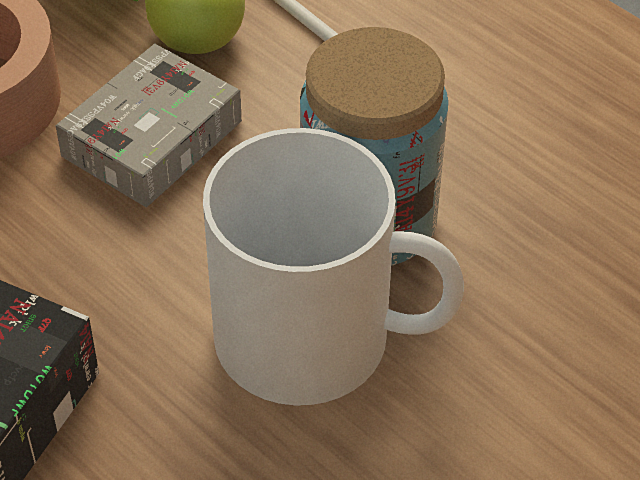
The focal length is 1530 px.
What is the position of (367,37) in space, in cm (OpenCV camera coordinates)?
(2.4, -10.3, 77.7)

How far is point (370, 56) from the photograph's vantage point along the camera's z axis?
0.768m

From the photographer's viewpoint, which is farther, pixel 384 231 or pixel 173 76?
pixel 173 76

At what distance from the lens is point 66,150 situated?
87.0 cm

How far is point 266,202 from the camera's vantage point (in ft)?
2.553

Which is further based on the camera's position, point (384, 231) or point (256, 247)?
point (256, 247)

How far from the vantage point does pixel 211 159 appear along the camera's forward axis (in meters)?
0.879

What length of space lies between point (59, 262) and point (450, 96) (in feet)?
0.832

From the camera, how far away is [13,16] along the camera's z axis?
0.890 metres

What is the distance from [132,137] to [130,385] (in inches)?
5.94

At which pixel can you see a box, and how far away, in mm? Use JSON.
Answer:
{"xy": [149, 124], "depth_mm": 859}

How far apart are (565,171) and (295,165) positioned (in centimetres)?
18.9

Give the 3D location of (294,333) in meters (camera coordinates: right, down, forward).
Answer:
(-0.012, 0.044, 0.724)

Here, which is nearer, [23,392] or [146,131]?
[23,392]

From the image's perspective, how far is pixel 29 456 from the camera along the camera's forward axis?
738 millimetres

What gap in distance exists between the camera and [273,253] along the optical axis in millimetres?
811

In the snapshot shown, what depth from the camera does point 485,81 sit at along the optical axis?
921 mm

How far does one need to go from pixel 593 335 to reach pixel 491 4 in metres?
0.261
